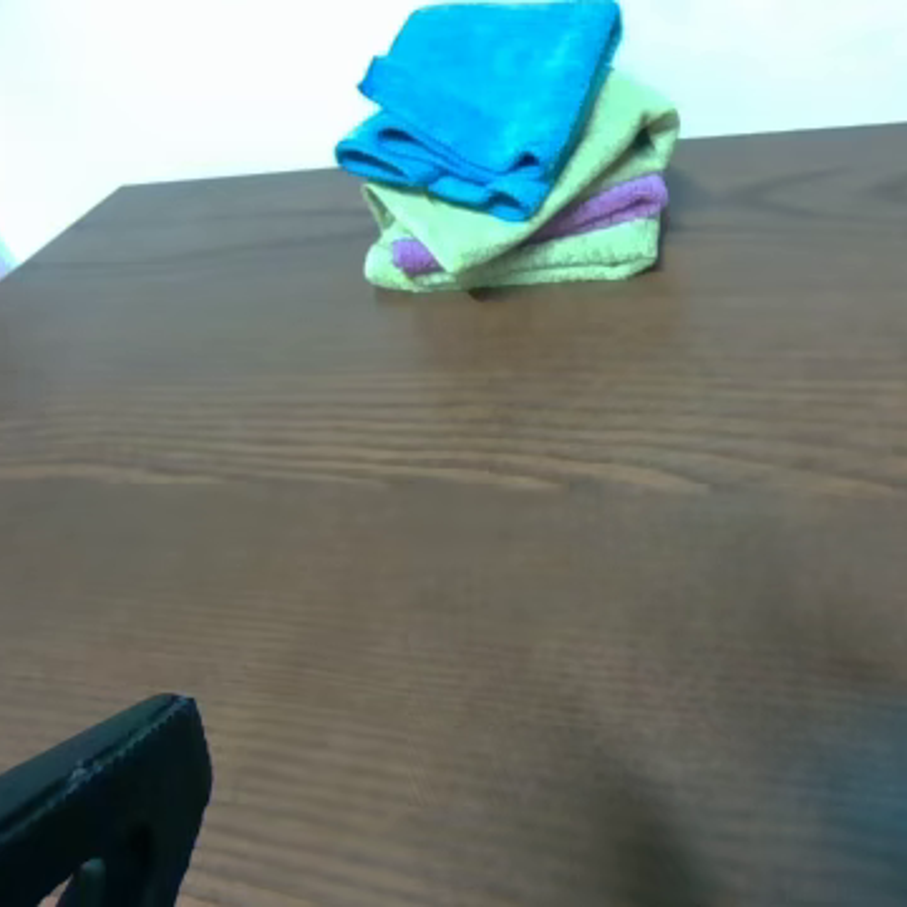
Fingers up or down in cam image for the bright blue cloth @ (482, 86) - up
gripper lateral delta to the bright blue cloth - 5.0cm to the left
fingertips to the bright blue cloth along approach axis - 39.9cm
